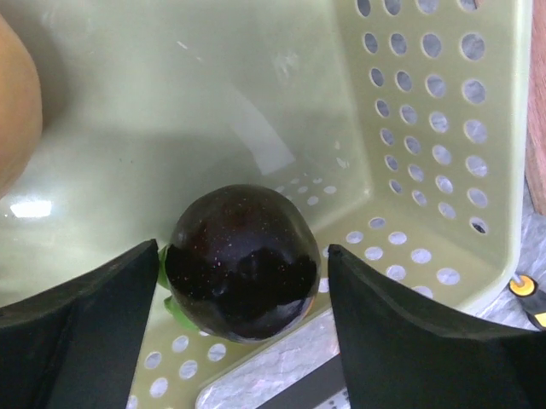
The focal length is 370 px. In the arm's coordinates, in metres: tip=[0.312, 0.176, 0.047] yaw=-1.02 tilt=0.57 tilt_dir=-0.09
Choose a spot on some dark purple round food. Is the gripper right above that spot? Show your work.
Dark purple round food: pixel (241, 259)
Going straight down, the gripper lands at: (240, 249)
Offset right in the picture ≈ -0.006 m
Offset up in the picture ≈ 0.007 m (measured in the arm's xy plane; from this camera angle, the point appears below the landing spot)
Picture right, in the arm's axes = (cos(yaw), sin(yaw)) = (cos(-1.02), sin(-1.02)) = (0.523, -0.852)
Picture up, in the arm's axes = (-sin(yaw), cos(yaw)) = (0.852, 0.523)
Move = offset right × picture right + offset up × picture up = -0.006 × (0.523, -0.852) + 0.007 × (0.852, 0.523) = (0.003, 0.009) m
Goal = tip + move = (0.312, 0.176) + (0.003, 0.009) = (0.315, 0.185) m
Length of the move = √(0.003² + 0.009²) = 0.009 m
Lined up (within 0.02 m)? 0.009 < 0.02, so yes
